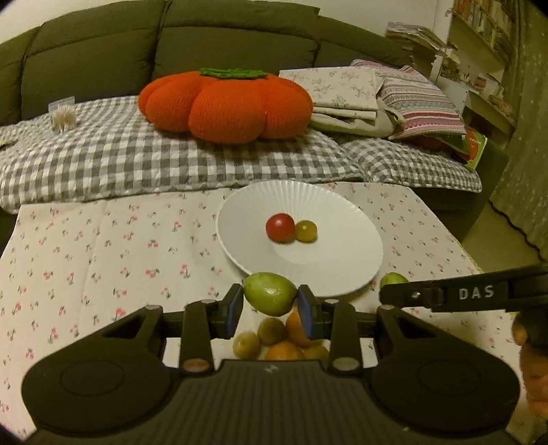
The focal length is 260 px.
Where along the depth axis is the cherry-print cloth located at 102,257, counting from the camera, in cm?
27.5 centimeters

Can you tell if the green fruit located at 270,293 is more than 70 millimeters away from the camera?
Yes

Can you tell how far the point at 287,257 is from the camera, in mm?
322 millimeters

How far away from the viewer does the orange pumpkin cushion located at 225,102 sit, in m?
0.369 meters

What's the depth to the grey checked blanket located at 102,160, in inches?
13.7 inches

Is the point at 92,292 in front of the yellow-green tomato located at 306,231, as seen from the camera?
Yes

